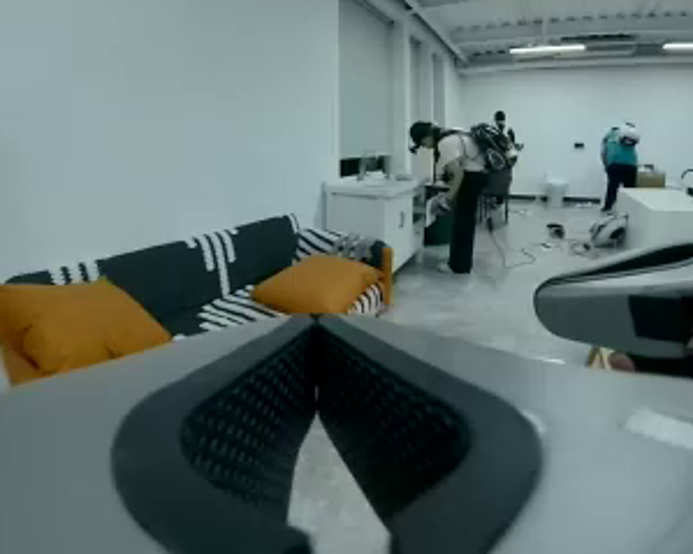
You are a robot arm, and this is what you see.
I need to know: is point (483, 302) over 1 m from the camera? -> Yes.
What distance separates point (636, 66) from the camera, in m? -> I'd estimate 3.868 m.
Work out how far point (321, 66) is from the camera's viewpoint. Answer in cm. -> About 209.5 cm.
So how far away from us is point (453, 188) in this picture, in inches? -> 107.2 in or so.
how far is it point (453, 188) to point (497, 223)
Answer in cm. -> roughly 198.2 cm
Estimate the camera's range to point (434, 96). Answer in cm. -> Maybe 448.4 cm.
